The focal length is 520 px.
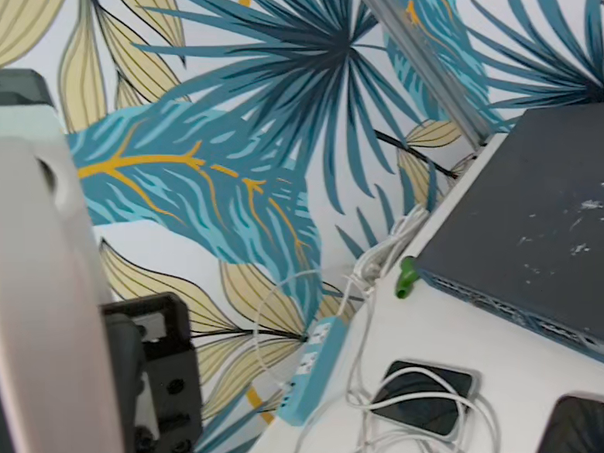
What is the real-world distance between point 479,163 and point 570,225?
338mm

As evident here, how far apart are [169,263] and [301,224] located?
20.3cm

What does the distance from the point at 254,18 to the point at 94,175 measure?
0.300 m

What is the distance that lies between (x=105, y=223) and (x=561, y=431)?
0.627 meters

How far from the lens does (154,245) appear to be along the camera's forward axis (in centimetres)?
80.1

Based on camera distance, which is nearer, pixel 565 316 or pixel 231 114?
pixel 565 316

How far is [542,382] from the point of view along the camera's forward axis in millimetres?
473

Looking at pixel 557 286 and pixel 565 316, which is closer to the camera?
pixel 565 316

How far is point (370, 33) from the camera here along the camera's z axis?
33.83 inches

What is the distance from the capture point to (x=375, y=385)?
0.674 metres

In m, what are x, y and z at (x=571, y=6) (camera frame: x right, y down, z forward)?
(0.308, -0.234, 0.561)

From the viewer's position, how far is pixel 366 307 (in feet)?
2.681

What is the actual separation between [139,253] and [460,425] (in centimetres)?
50.2

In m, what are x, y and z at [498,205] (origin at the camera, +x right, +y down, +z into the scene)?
(0.256, -0.026, 0.643)

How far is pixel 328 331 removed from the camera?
2.631ft

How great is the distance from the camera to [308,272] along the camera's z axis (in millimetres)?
878

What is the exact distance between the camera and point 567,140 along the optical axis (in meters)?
0.616

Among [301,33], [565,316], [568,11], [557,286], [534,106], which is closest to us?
[565,316]

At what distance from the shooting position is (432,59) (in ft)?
2.854

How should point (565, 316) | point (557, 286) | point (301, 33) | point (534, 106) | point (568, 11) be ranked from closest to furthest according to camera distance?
point (565, 316) → point (557, 286) → point (568, 11) → point (534, 106) → point (301, 33)

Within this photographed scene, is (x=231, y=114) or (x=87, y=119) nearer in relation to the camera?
(x=87, y=119)

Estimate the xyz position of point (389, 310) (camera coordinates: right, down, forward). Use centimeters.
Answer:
(13.5, 11.7, 76.2)

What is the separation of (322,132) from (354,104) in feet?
0.227
